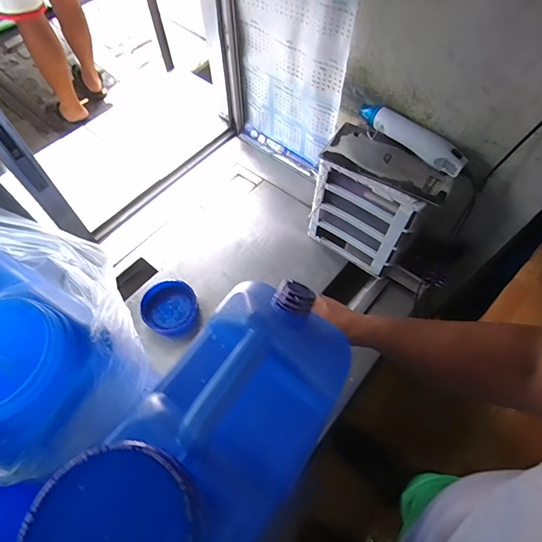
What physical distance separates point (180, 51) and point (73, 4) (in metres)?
0.543

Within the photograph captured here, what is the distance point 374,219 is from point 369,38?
313 millimetres

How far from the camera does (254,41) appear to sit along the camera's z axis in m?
0.817

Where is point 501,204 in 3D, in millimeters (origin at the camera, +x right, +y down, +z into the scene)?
(420, -120, 656)

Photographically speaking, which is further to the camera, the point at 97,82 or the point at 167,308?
the point at 97,82

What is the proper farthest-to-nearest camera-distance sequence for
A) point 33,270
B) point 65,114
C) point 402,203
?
point 65,114 > point 402,203 > point 33,270

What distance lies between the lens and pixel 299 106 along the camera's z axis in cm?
86.8

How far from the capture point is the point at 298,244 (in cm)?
87.7

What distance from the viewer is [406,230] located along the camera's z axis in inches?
26.47

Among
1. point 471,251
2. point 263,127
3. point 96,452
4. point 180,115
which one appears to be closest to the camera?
point 96,452

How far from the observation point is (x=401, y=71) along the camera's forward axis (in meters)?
0.615

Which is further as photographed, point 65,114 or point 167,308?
point 65,114

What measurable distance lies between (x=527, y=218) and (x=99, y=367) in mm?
728

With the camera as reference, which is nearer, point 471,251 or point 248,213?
point 471,251

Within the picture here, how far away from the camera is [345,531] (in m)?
1.065

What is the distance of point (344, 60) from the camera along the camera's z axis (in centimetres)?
71.8

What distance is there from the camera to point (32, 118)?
1583 mm

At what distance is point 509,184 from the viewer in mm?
624

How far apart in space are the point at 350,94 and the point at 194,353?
23.36 inches

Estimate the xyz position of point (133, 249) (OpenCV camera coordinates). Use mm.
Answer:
(-338, -53, 884)

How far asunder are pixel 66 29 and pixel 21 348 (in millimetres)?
1539

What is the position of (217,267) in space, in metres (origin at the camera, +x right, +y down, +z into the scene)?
(-0.126, -0.008, 0.846)

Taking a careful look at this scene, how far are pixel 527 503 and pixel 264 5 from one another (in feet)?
2.909
